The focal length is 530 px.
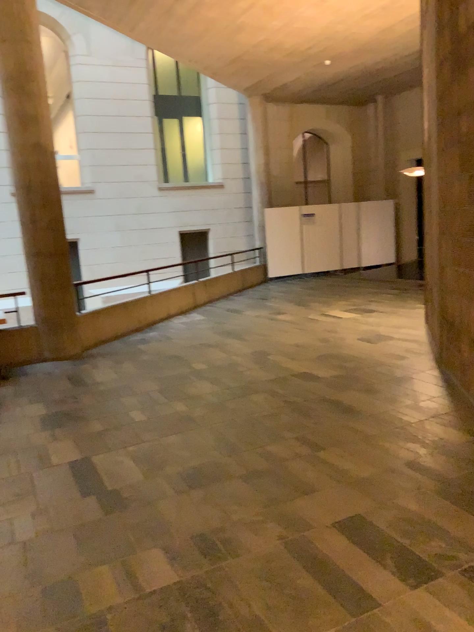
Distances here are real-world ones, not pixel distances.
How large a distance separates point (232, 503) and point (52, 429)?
2.07 meters

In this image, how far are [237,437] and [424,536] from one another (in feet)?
5.48

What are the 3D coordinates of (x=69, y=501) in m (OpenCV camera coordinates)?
(-1.02, 1.13, 3.19)

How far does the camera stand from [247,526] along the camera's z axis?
2.77 meters

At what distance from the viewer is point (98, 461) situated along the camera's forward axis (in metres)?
3.70

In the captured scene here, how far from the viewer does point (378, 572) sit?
2340 millimetres

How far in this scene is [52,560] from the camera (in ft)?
8.58

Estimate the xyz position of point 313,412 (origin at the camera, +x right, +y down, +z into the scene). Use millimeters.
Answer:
(624, 810, 4340)

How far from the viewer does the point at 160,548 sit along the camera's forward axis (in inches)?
104

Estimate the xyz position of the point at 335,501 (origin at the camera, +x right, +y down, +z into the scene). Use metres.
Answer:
(0.55, 1.05, 2.95)

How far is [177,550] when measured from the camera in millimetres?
2604

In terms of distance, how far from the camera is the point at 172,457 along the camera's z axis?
369 cm

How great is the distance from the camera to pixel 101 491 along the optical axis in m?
3.27

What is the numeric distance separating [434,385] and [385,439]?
4.06ft

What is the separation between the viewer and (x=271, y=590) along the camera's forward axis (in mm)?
2279
